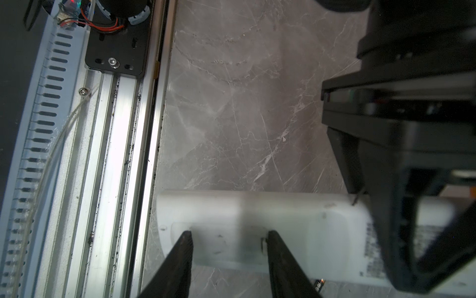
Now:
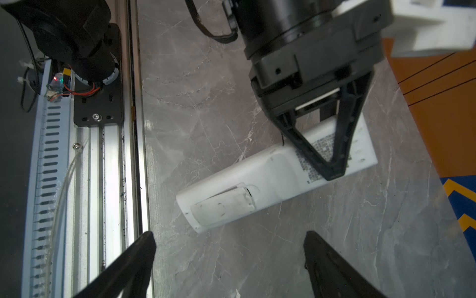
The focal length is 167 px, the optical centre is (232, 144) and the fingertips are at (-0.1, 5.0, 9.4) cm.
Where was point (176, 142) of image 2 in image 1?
[200, 119]
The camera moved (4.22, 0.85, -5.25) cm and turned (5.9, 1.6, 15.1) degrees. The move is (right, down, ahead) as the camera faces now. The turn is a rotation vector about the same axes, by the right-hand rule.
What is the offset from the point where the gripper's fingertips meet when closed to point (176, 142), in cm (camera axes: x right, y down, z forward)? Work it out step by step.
In image 1: (200, 119)
Lens distortion: small
Without the rotation = (200, 119) rotated by (-5.9, -1.6, -15.1) degrees = (192, 146)
Disparity in x = 192 - 176 = 16 px
Pixels from centre = 192 - 232 = -40 px
Depth = (focal length · move right - pixels from centre · move ahead) / disparity = (167 · 4.22 - (-40) · (-5.25)) / 16 = (704.74 - 210) / 16 = 494.74 / 16 = 30.9 cm
Right of the camera ≈ -10.3 cm
Down from the camera ≈ -0.2 cm
From the fingertips = (right, down, depth) - fingertips = (-10.3, -0.2, 30.9) - (-0.1, 5.0, 9.4) = (-10.2, -5.2, 21.5) cm
Would the fingertips close on that exact spot? no
